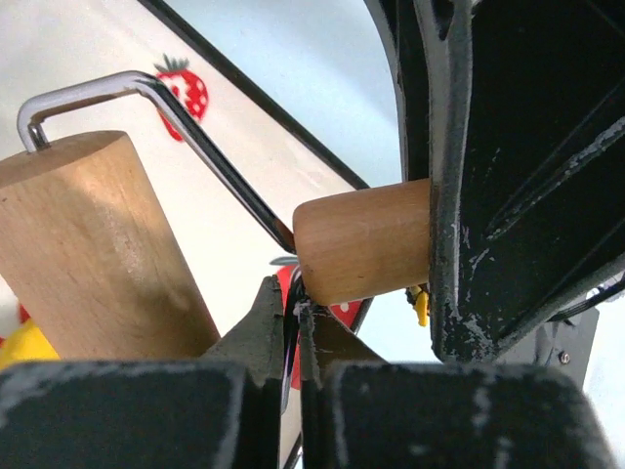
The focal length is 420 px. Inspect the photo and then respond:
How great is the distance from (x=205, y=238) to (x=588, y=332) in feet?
1.23

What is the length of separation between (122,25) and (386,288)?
19.9 cm

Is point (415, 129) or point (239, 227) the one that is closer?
point (415, 129)

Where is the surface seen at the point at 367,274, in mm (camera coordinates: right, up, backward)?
(13, -10, -102)

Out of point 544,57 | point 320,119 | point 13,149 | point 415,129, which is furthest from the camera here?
point 320,119

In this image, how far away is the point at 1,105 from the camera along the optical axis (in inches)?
7.18

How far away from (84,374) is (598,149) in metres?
0.09

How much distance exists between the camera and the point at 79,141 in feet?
0.34

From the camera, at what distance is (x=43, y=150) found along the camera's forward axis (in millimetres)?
103

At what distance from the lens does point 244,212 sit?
0.24 metres

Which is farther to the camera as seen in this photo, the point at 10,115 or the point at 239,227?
the point at 239,227

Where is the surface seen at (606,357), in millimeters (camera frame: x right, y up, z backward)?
(289, -120, -417)

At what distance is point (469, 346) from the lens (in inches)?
3.99

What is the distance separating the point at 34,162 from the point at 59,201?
15 millimetres

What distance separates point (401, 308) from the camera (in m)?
0.30

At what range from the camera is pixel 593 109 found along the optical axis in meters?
0.08

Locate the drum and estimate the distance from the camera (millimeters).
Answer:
[82,245], 92 millimeters

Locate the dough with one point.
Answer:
(20,353)

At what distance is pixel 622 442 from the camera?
41.8cm
